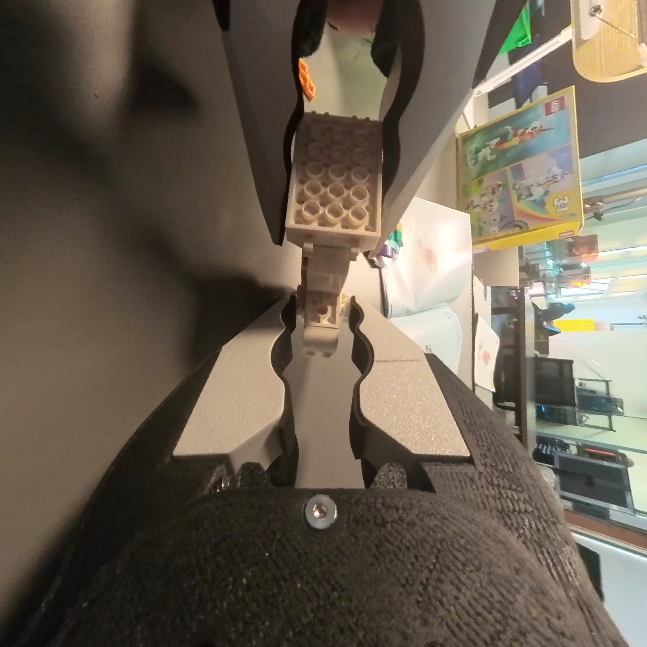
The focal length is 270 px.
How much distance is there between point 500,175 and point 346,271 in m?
0.430

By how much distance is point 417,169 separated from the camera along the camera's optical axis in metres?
0.097

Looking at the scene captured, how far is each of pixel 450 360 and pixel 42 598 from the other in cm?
35.1

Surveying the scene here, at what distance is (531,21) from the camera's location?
114.9 cm

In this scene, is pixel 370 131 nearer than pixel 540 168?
Yes

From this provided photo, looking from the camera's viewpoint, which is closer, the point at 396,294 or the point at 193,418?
the point at 193,418

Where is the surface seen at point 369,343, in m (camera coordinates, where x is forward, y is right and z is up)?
(0.099, 0.017, -0.007)

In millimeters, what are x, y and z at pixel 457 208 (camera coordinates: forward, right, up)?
(432, 212, 183)

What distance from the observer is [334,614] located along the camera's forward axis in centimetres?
3.9

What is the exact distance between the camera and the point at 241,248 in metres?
0.134

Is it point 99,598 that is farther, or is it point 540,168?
point 540,168

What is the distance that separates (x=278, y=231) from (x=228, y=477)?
0.088m

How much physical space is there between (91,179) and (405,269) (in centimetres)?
23.4

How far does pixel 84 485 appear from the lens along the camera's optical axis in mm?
87

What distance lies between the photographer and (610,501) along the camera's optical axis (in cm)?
142.6

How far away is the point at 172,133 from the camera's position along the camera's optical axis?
0.365 feet

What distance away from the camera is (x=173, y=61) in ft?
0.369
